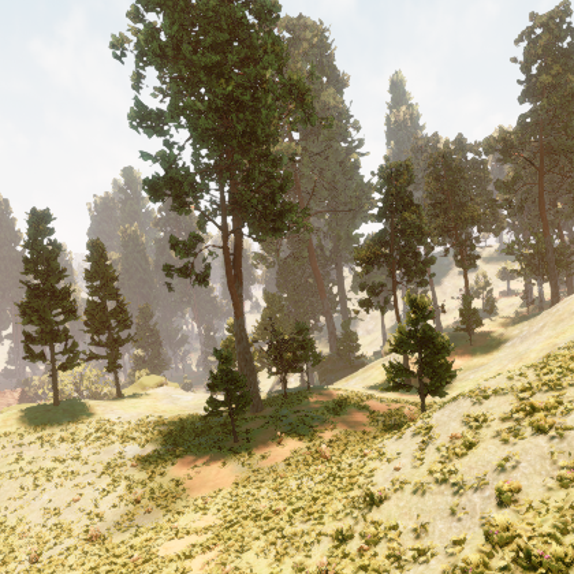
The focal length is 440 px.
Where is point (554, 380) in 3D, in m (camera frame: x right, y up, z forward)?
(8.57, -3.04, 13.54)

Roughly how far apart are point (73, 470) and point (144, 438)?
16.3ft

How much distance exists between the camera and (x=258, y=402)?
33.9 metres

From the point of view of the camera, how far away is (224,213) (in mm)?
35404

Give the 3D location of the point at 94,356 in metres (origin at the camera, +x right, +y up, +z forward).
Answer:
(-19.31, -7.17, 44.15)

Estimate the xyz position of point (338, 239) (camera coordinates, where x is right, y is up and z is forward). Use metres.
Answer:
(9.01, 7.82, 77.23)

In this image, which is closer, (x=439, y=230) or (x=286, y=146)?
(x=439, y=230)

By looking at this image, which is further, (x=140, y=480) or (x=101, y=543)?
(x=140, y=480)

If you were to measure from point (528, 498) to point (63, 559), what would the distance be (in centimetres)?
1944

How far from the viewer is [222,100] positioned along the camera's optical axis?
3314 centimetres

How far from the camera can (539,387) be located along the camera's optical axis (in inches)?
537

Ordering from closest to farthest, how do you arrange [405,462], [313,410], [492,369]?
[405,462], [313,410], [492,369]

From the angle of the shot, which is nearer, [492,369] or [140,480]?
[140,480]

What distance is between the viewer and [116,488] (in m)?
24.6

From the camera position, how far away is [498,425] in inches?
518

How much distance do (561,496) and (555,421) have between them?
2703 millimetres

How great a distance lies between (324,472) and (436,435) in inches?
227

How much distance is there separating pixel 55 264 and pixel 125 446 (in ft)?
53.5

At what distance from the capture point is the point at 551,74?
176 ft

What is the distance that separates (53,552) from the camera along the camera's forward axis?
19.7 metres

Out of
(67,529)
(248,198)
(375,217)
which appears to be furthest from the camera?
(375,217)

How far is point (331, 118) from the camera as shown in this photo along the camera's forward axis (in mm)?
35839

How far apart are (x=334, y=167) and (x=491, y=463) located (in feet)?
219
